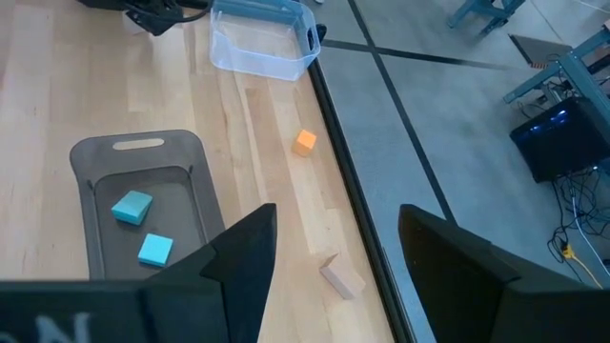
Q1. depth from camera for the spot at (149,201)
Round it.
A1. It's 0.4 m away.

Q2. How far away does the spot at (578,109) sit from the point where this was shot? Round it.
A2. I'd say 2.2 m.

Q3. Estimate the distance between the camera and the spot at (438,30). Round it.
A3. Around 2.9 m.

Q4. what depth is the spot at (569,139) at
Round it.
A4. I'd say 2.3 m.

